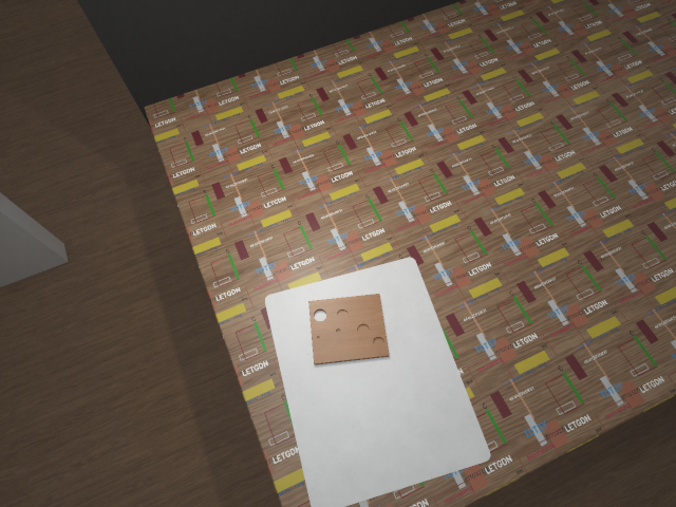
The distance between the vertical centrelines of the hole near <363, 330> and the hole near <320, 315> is 0.085 metres.
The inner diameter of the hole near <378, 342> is 0.021 metres.
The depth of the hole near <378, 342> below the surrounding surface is 0.005 metres.
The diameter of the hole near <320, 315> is 0.024 metres.
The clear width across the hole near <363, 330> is 0.023 metres.
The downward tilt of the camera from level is 65 degrees.
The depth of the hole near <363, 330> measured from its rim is 0.005 metres.
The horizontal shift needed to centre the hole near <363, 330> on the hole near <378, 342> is 0.036 metres.
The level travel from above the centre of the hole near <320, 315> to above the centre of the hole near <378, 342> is 0.119 metres.
